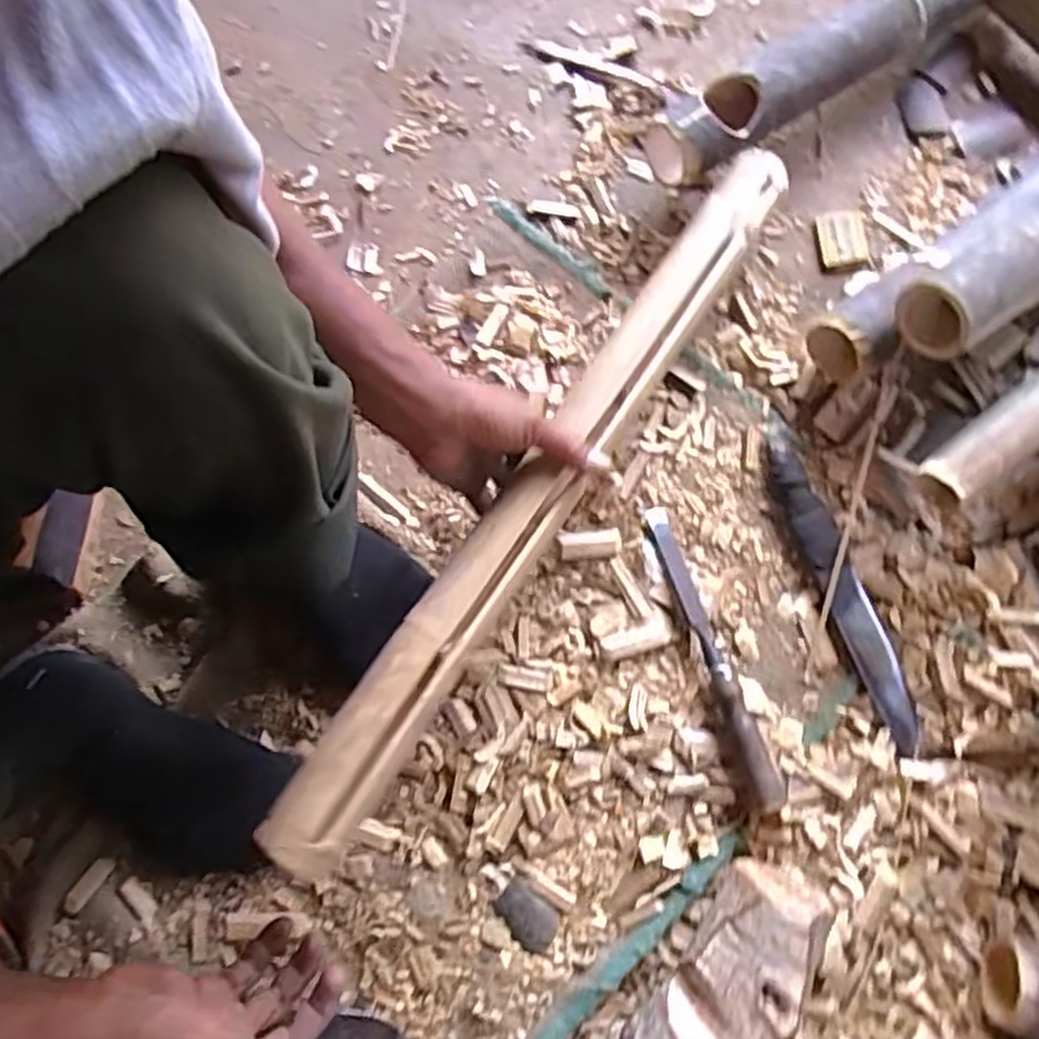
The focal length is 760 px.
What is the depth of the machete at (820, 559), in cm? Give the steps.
Edge pixels: (765, 430), (919, 749)
Real size ≈ 28.9 cm
Apparent size = √((919 − 765)² + (749 − 430)²) = 354 px
Depth = focal length × real size / apparent size = 760 × 28.9 / 354 = 62.0 cm
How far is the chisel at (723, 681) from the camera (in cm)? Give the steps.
Edge pixels: (660, 506), (771, 814)
Real size ≈ 25.8 cm
Apparent size = √((771 − 660)² + (814 − 506)²) = 327 px
Depth = focal length × real size / apparent size = 760 × 25.8 / 327 = 60.0 cm
